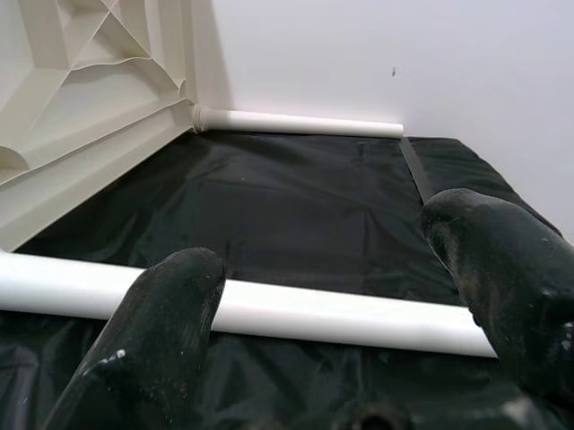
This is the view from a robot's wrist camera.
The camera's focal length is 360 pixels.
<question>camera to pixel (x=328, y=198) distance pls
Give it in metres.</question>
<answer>0.390 m</answer>
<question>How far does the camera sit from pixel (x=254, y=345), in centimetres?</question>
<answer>20.8 cm</answer>
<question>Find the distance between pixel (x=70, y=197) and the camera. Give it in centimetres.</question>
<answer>33.4 cm</answer>
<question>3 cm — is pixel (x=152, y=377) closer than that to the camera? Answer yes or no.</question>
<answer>no</answer>
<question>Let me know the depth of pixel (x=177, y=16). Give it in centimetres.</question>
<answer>53.0 cm</answer>
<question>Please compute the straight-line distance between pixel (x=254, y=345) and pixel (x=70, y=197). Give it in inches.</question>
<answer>9.4 in</answer>
